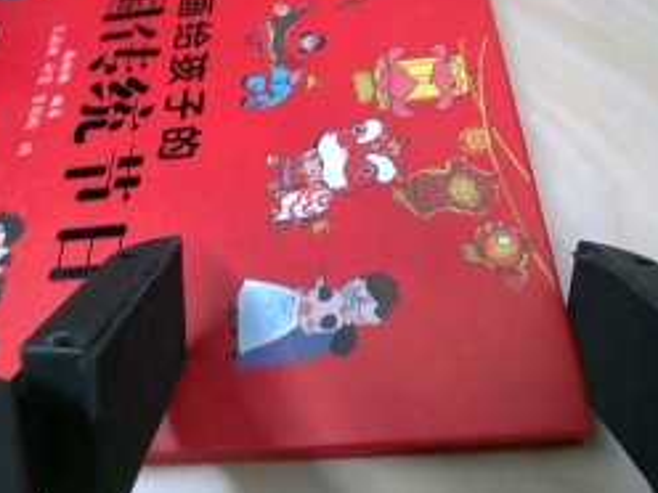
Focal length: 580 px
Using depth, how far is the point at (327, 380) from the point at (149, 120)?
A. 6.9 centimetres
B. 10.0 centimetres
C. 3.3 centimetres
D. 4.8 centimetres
A
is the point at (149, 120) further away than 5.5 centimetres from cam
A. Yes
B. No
A
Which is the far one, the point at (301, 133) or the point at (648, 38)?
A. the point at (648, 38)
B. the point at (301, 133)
A
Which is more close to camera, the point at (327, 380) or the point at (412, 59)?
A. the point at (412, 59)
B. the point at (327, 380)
B
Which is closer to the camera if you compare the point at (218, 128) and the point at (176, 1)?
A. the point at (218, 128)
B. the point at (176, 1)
A
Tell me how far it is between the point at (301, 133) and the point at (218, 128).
1.8 centimetres
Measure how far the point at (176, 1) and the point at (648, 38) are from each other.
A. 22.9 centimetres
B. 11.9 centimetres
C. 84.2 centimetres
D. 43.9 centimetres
B
